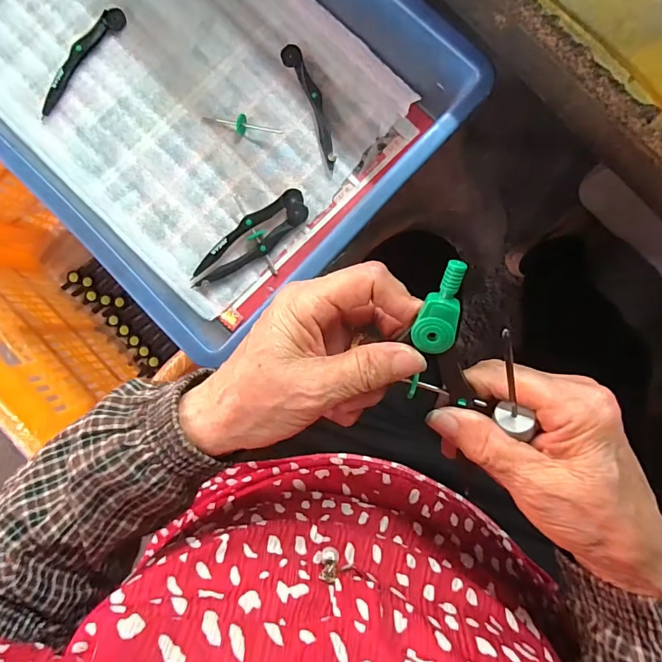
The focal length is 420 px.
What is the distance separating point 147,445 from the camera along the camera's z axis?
211 millimetres

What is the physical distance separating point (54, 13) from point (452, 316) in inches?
17.24

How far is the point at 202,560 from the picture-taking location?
221 millimetres

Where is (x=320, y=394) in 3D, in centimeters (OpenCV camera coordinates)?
(-0.5, 2.8, 19.4)

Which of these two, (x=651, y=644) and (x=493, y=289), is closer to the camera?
(x=651, y=644)

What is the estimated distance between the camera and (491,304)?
0.891 metres

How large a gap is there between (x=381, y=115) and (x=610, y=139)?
17.3cm

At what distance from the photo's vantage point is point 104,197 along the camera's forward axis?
34.0cm

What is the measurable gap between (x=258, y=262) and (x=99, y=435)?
190 mm

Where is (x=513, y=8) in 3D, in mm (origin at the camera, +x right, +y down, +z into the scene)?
(106, -188, 235)

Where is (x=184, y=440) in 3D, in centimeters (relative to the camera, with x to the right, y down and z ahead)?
(-7.1, 5.2, 20.3)

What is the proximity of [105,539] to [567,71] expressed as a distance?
0.372 meters

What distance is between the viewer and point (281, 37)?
347 mm

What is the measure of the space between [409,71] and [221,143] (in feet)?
0.551

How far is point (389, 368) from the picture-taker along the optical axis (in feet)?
0.674

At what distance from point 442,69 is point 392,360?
0.798 ft

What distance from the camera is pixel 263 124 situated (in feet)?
1.141

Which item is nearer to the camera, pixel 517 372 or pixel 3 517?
pixel 517 372

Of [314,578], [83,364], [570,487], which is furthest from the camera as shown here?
[83,364]

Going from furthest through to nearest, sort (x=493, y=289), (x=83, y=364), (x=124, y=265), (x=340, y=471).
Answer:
1. (x=493, y=289)
2. (x=83, y=364)
3. (x=340, y=471)
4. (x=124, y=265)

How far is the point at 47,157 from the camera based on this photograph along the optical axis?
1.080ft

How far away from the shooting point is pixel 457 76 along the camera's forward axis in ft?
0.996

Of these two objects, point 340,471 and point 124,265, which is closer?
point 124,265
